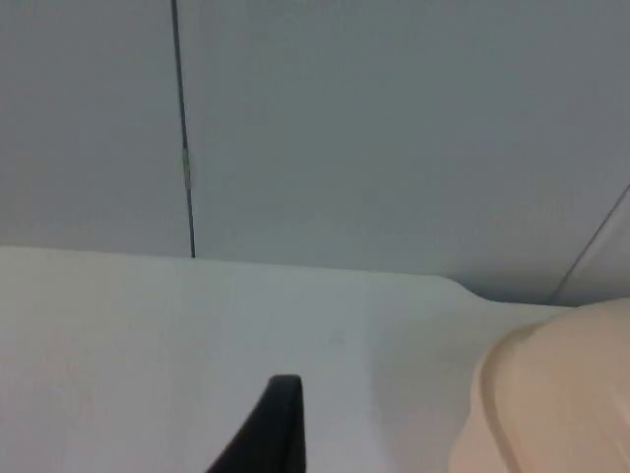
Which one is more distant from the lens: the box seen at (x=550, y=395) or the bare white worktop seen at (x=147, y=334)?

The bare white worktop.

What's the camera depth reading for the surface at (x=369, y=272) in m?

~0.643 m.

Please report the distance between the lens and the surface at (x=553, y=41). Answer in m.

~0.429 m.

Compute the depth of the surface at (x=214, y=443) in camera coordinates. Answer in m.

~0.493 m.

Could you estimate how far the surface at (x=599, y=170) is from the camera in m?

~0.529 m.

